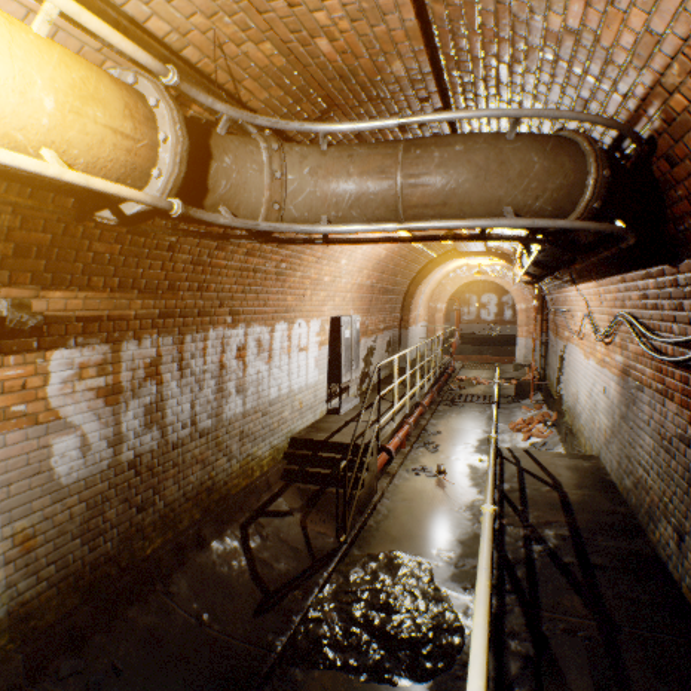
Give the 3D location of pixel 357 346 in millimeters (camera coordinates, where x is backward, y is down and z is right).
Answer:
(-10053, 47, 245)

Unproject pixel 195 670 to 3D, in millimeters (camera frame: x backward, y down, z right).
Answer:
(-3817, 2677, -1234)

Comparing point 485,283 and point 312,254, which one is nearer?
point 312,254

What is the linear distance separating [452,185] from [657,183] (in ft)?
5.60

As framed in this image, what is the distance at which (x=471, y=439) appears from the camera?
36.6ft

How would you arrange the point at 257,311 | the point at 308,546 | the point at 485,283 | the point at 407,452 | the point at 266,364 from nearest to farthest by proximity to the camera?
the point at 308,546, the point at 257,311, the point at 266,364, the point at 407,452, the point at 485,283

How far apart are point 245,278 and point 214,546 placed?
124 inches

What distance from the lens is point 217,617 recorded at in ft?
14.6

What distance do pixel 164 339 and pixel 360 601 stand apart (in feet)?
11.0

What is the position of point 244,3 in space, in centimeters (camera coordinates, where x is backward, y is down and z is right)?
(-270, -190, -57)

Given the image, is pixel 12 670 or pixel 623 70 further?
pixel 12 670

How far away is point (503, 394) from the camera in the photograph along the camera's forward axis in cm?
1593

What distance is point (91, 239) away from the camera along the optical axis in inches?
140

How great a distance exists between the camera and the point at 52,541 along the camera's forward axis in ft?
11.8

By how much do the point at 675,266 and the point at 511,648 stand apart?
2.89m

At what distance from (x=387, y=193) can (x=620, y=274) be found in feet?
12.4

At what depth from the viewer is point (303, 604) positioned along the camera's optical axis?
15.6 feet

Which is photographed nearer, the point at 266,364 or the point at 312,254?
the point at 266,364

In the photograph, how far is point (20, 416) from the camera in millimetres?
3303

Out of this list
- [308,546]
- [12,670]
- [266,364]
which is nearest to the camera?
[12,670]

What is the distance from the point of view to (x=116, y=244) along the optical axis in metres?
3.79

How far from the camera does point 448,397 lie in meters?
16.0

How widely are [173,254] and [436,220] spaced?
297 centimetres
